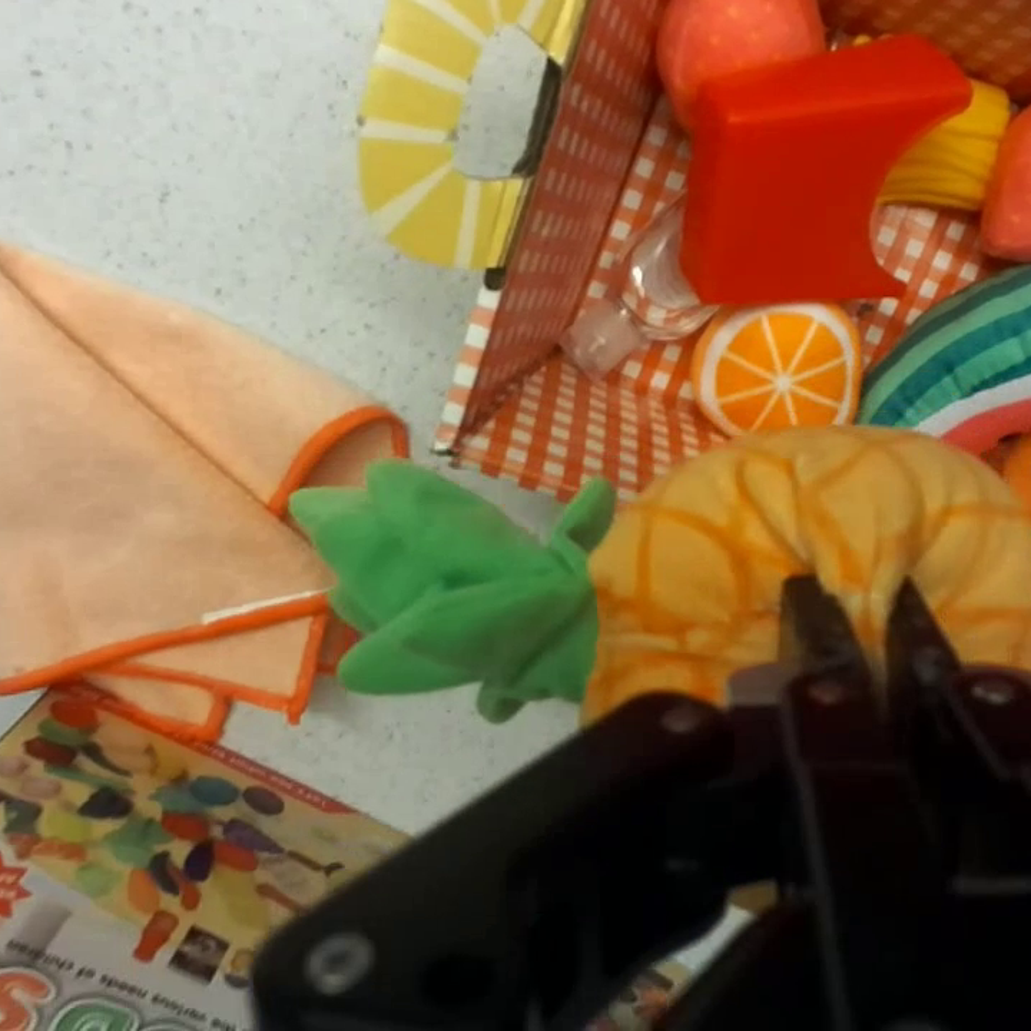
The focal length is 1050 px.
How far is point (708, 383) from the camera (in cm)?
33.7
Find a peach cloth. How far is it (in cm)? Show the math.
Position in the image: (115, 471)
Opposite edges: (67, 678), (183, 306)
Apparent size = sqrt((183 - 67)^2 + (678 - 306)^2) = 390 px
True size: about 13.0 cm
Distance = focal length * true size / apparent size = 1050 * 13.0 / 390 = 35.0 cm
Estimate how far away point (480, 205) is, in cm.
25.1
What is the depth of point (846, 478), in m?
0.174
